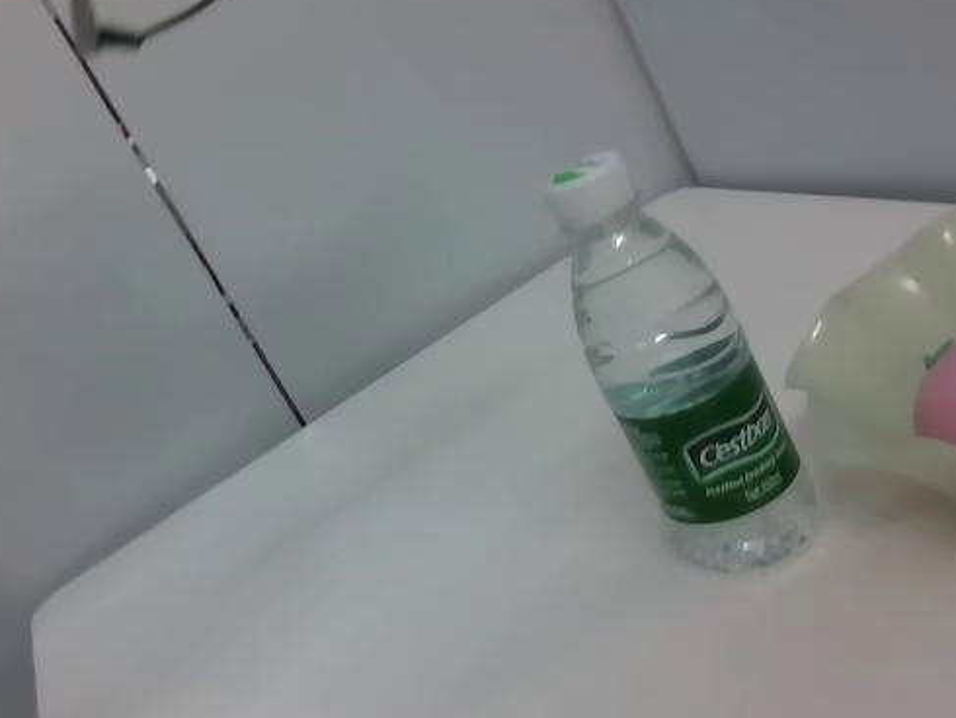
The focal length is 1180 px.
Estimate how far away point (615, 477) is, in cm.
60.2
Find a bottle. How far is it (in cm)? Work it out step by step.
Position in the image: (672, 363)
Endpoints: (578, 165), (769, 562)
Apparent span = sqrt((769 - 578)^2 + (562 - 165)^2) = 441 px
Real span ≈ 17.7 cm
Distance from the camera = focal length * real span / apparent span = 1180 * 17.7 / 441 = 47.4 cm
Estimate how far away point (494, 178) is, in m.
0.916
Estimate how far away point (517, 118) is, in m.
0.908
